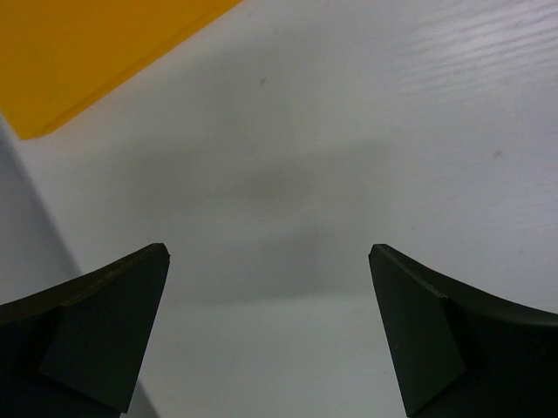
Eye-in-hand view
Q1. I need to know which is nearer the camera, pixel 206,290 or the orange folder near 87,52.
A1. the orange folder near 87,52

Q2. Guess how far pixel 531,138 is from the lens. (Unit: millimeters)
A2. about 163 millimeters

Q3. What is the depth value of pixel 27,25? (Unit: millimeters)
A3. about 194 millimeters

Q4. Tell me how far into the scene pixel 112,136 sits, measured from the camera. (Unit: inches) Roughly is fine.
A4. about 8 inches

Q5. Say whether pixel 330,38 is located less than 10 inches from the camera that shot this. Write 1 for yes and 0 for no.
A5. 1

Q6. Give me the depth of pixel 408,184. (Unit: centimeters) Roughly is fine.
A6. about 18 centimeters

